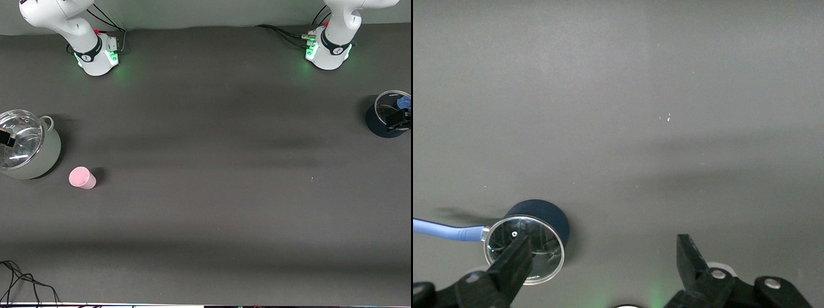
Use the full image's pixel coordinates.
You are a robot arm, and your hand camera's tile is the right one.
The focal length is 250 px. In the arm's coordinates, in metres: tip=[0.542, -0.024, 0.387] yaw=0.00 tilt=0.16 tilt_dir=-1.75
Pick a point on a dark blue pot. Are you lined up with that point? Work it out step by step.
Dark blue pot: at (545, 212)
Going straight down, the gripper lands at: (620, 140)
Error right in the image ≈ -0.171 m
Error up in the image ≈ -0.151 m
Image right, in the arm's axes = (cos(yaw), sin(yaw)) = (cos(0.00), sin(0.00)) = (1.000, 0.000)
Image up, in the arm's axes = (-sin(yaw), cos(yaw)) = (0.000, 1.000)
Move = error right * image right + error up * image up = -0.171 * (1.000, 0.000) + (-0.151) * (0.000, 1.000) = (-0.171, -0.151) m
New position = tip + move = (0.542, -0.024) + (-0.171, -0.151) = (0.371, -0.175) m
Distance to move = sqrt((-0.171)^2 + (-0.151)^2) = 0.228 m
Lined up (within 0.02 m)? 0.228 >= 0.02, so no
